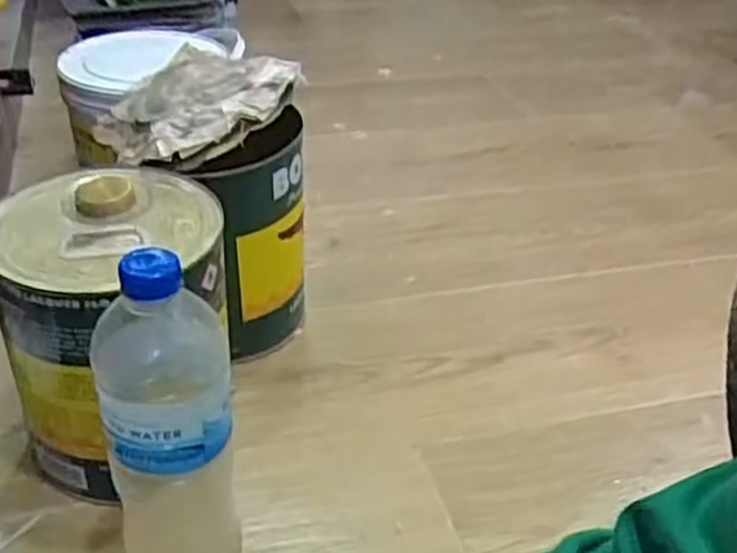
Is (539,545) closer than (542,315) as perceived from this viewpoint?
Yes

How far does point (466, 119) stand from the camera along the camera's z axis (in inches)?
50.06

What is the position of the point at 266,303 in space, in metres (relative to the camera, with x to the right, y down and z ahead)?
(-0.094, 0.025, 0.734)

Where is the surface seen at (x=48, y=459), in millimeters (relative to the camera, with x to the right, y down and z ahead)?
(-241, 138, 603)

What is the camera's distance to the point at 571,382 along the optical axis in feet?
2.49

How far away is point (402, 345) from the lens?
79.1 centimetres

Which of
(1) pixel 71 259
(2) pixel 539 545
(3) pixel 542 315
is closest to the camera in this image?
(1) pixel 71 259

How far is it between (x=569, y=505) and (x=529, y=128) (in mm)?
709

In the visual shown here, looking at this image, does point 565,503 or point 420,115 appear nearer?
point 565,503

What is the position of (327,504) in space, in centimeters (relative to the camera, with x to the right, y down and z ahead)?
(-3.3, 18.0, 63.5)

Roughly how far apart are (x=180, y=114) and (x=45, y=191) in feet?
0.39

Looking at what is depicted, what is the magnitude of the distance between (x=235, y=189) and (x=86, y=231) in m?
0.13

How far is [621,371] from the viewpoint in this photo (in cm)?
78.1

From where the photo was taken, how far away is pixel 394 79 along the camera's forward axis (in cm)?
140.6

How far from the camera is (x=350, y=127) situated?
120.8 centimetres

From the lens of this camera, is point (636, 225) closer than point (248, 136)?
No

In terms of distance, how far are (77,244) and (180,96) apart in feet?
0.57

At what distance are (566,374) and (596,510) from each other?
166mm

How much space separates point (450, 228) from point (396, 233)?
6.6cm

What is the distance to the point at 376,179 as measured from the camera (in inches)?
42.79

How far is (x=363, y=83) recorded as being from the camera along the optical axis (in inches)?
53.91

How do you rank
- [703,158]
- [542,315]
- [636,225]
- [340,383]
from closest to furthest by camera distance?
[340,383], [542,315], [636,225], [703,158]

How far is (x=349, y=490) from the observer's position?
64.9cm
